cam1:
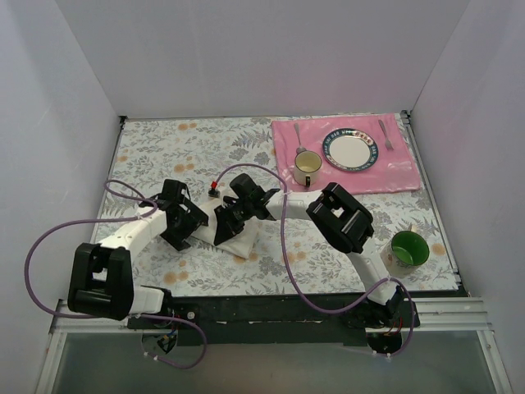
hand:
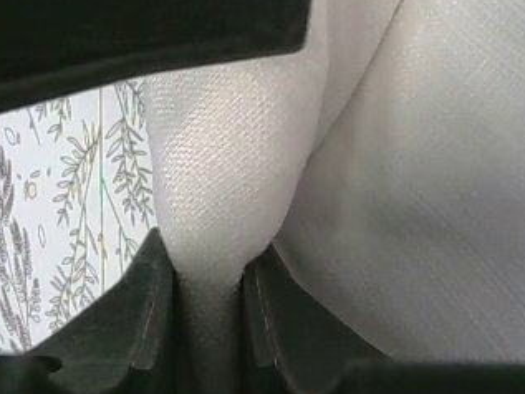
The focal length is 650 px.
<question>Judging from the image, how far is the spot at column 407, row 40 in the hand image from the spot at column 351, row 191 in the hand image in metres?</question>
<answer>about 0.032 m</answer>
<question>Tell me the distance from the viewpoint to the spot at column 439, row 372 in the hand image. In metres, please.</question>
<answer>about 0.035 m</answer>
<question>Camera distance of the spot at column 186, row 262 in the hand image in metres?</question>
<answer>about 0.116 m</answer>
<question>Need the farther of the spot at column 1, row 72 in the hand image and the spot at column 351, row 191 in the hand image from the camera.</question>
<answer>the spot at column 351, row 191 in the hand image</answer>
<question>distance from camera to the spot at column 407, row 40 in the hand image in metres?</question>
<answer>about 0.123 m</answer>
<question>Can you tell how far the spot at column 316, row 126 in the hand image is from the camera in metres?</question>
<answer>about 0.133 m</answer>
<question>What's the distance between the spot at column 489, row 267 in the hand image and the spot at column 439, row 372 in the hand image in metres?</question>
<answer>about 0.090 m</answer>
